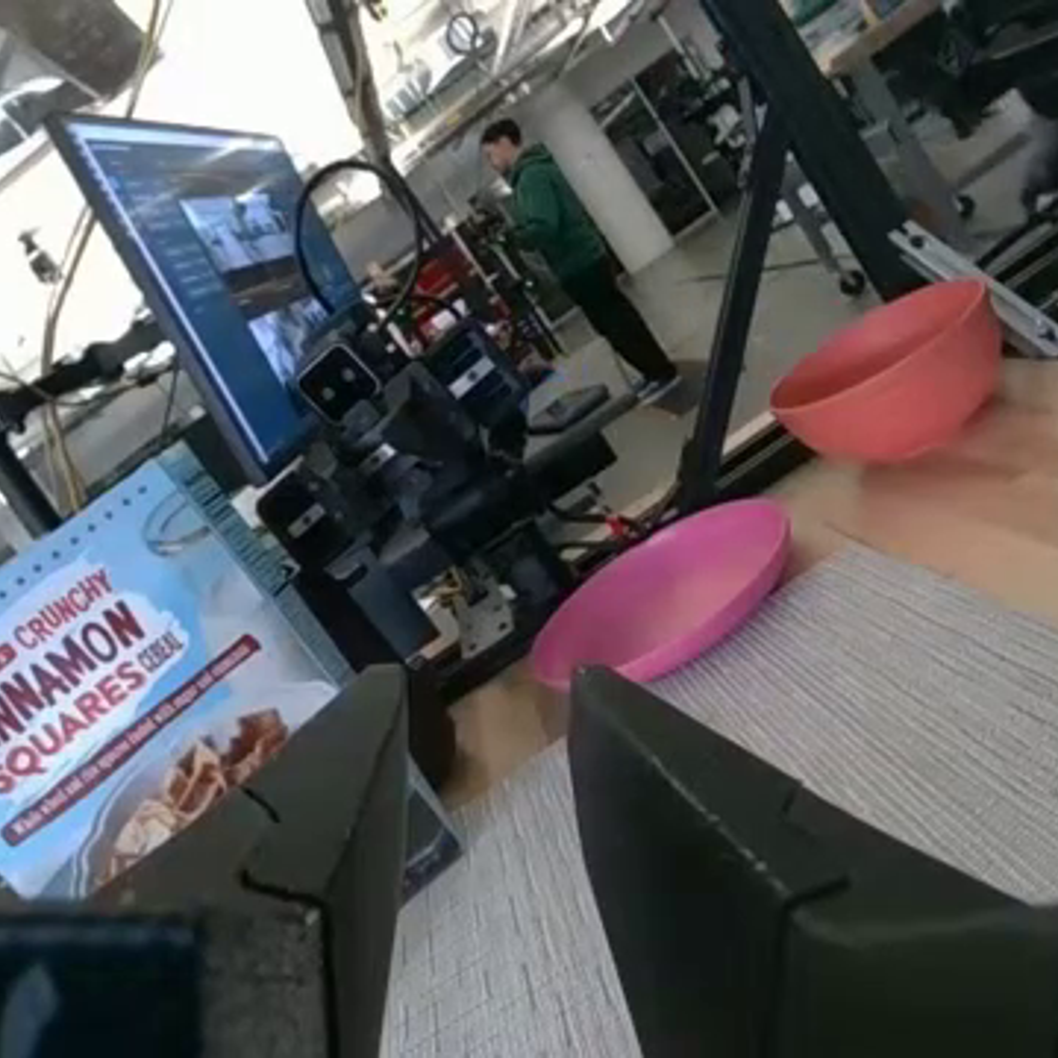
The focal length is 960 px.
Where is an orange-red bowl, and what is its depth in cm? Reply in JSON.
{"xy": [880, 398], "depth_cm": 58.0}
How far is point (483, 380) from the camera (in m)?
0.59
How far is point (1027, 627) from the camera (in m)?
0.40
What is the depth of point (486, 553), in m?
0.77
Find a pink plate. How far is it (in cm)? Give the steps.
Pixel: (671, 598)
Opposite edges: (545, 681), (785, 521)
Apparent size = sqrt((785 - 545)^2 + (681 - 521)^2) = 288 px
Real size: about 18.5 cm
Depth = focal length * real size / apparent size = 960 * 18.5 / 288 = 61.7 cm
